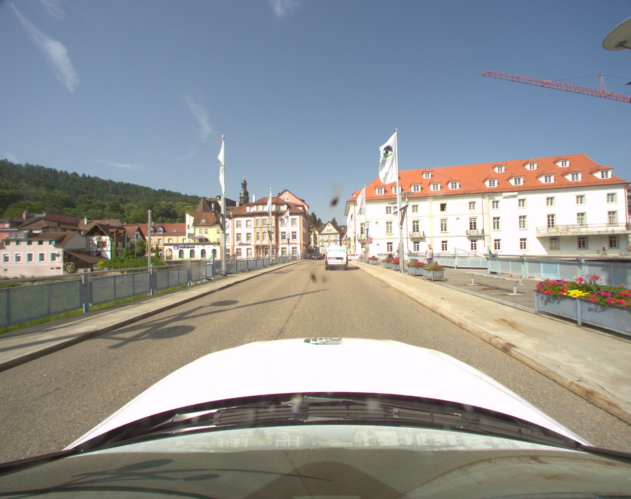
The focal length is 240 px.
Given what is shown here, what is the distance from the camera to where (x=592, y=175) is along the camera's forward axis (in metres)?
37.4

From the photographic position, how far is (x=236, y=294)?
8.56 metres

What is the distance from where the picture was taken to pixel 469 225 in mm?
39043

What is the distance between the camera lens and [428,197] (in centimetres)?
4039

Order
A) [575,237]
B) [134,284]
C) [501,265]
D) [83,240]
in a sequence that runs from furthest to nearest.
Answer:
[83,240]
[575,237]
[501,265]
[134,284]

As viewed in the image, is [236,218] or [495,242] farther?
[236,218]

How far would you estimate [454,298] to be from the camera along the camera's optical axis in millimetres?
6678

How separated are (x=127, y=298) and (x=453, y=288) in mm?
10539

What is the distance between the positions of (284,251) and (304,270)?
1394 inches

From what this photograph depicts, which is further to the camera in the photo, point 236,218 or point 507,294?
point 236,218

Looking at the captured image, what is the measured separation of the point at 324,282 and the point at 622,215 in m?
50.9

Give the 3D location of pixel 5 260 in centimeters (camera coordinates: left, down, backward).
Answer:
(6793, 266, -5096)

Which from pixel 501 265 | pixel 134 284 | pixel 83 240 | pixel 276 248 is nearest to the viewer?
pixel 134 284

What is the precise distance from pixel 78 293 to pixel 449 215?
44.3 m

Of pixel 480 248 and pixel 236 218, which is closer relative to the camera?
pixel 480 248

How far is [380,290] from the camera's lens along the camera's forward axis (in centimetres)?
870

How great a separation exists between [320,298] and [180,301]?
4.25m

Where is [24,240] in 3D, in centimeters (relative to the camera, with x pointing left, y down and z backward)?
(6406, -169, -5117)

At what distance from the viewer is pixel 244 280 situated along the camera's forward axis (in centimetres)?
1246

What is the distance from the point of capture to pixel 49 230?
186ft

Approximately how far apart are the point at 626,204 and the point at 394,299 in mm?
51581

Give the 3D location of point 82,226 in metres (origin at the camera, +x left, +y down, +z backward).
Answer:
(66.34, -5.81, -65.86)

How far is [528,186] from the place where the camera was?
3787cm
